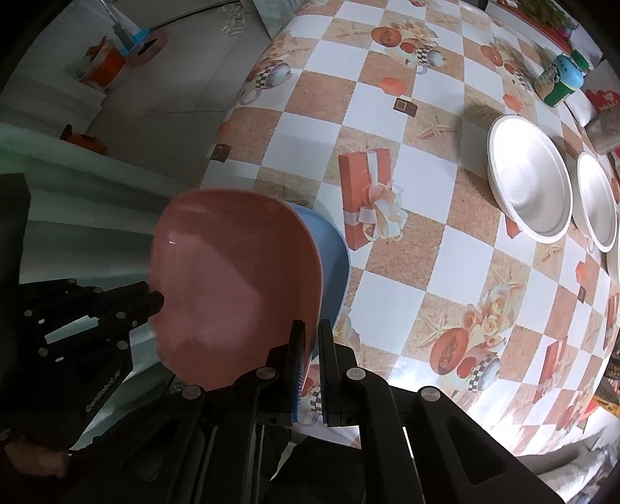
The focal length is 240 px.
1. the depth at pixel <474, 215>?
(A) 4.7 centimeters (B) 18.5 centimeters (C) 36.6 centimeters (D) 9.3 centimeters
B
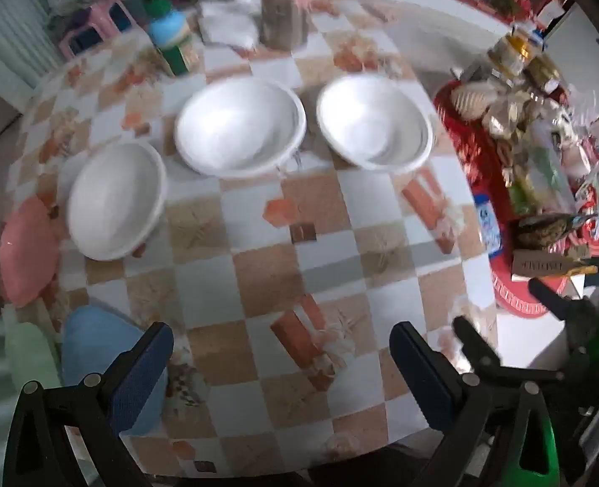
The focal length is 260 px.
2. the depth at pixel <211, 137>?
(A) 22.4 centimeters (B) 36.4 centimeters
A
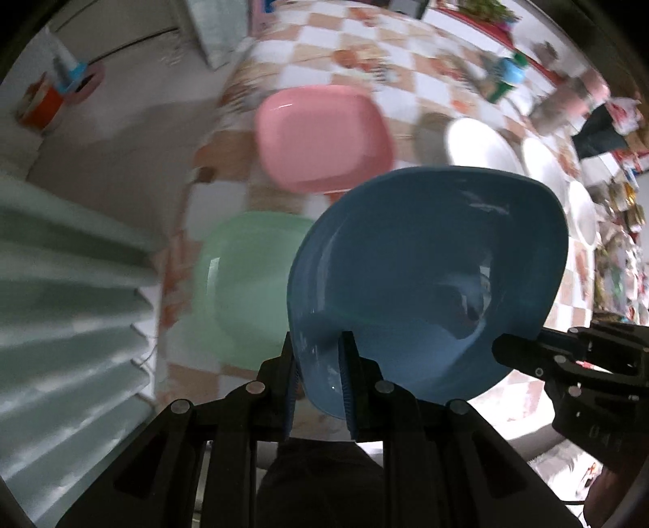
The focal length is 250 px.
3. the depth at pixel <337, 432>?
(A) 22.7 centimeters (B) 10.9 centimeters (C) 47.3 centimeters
A
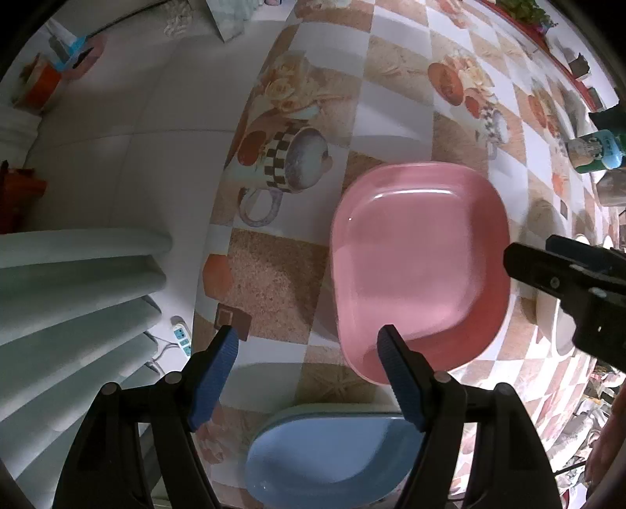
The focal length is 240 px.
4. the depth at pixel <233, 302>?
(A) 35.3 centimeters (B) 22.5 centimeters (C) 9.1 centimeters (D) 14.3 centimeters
D
